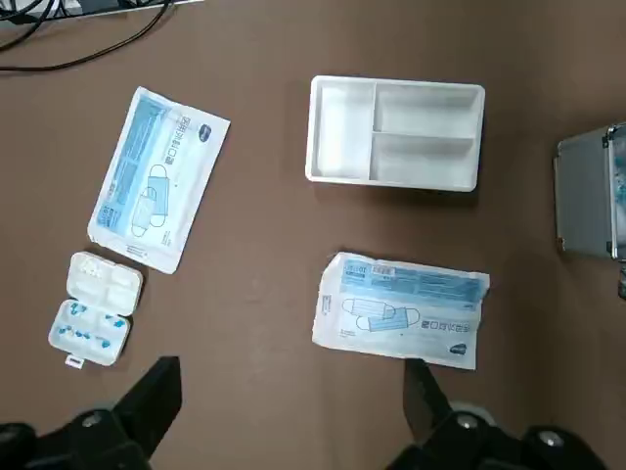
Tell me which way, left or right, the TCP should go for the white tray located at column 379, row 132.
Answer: Right.
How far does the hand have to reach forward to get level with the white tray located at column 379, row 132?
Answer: 0.41 m.
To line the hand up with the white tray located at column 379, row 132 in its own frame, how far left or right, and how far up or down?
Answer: 0.09 m to the right, then 0.15 m up.
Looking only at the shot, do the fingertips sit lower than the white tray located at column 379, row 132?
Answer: Yes.
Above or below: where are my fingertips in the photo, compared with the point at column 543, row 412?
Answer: Above.
